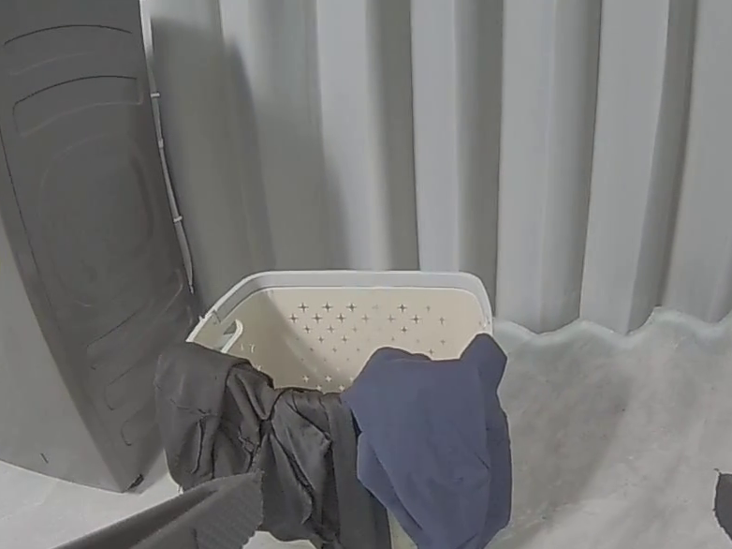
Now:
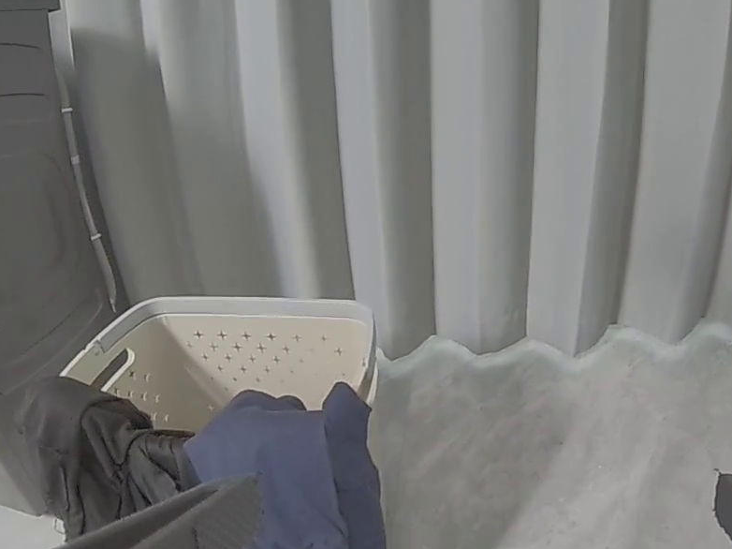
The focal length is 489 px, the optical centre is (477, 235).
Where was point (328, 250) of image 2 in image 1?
[400, 237]
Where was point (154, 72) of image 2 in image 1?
[234, 62]
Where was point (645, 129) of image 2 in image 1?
[691, 127]
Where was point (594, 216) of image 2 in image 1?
[649, 205]
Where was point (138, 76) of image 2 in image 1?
[216, 67]
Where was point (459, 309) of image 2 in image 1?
[520, 292]
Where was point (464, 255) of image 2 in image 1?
[529, 240]
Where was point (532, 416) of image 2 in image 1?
[593, 387]
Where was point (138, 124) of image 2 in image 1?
[214, 112]
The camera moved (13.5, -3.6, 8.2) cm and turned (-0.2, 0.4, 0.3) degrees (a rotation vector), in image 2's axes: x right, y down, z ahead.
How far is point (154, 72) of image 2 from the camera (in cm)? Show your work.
In image 1: (234, 62)
Lens distortion: too large to triangulate
Estimated depth: about 85.8 cm
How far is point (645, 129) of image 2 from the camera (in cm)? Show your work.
In image 1: (691, 127)
Lens distortion: too large to triangulate
Estimated depth: about 96.9 cm
